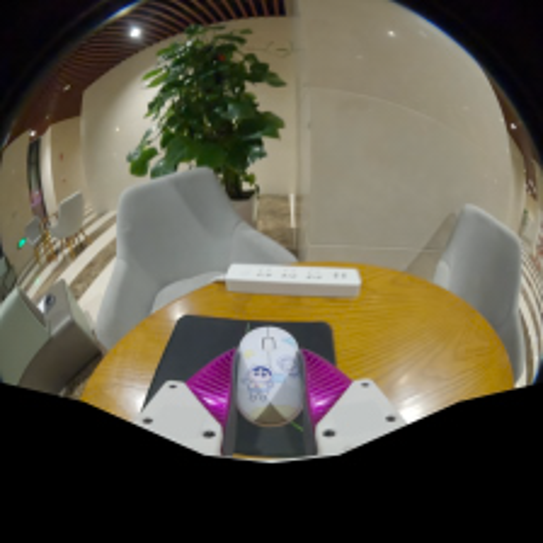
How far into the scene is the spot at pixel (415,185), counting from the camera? 0.654 meters or so.
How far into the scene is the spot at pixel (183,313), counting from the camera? 0.339 meters or so.
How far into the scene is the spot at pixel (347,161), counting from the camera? 0.638 meters or so.
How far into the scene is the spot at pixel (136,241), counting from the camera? 0.757 meters or so.
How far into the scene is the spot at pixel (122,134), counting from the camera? 2.492 meters or so.
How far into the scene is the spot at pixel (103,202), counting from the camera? 3.363 meters or so.
